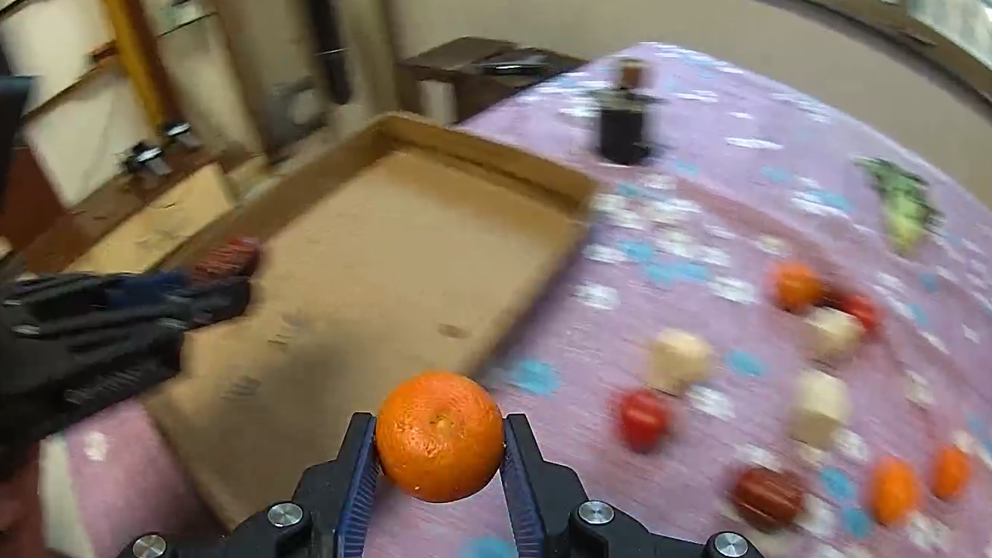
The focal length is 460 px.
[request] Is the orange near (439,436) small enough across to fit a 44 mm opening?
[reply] yes
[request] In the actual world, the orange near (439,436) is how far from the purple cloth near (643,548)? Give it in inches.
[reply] About 2.1 in, straight-line.
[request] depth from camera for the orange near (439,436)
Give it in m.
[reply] 0.102 m, roughly.
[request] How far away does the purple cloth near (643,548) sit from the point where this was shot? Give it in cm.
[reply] About 6.4 cm.
